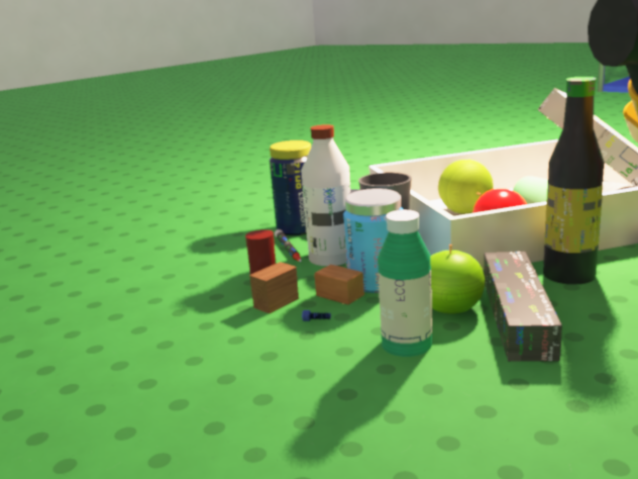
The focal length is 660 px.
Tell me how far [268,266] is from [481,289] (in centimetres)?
25.7

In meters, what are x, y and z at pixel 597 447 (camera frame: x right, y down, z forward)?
(0.211, 0.157, 0.500)

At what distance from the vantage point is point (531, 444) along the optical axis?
509 millimetres

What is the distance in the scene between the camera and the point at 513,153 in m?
1.114

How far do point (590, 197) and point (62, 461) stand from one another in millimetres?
591

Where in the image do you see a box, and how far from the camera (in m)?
[610,146], 0.914 m

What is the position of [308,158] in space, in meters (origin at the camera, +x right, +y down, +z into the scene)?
(-0.014, -0.105, 0.849)

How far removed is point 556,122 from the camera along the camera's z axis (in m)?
0.959

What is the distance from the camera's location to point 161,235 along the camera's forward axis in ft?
3.427

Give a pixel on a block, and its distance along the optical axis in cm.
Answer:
(275, 287), 75.2 cm

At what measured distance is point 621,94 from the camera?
6.425 ft

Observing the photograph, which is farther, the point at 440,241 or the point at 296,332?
the point at 440,241

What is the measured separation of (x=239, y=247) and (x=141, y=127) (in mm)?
1207

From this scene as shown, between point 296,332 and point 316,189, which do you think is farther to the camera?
point 316,189

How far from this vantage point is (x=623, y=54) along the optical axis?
21.73 inches

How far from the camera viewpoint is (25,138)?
2.005 meters

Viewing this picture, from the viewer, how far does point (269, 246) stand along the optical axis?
796mm

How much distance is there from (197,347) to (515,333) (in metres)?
0.322
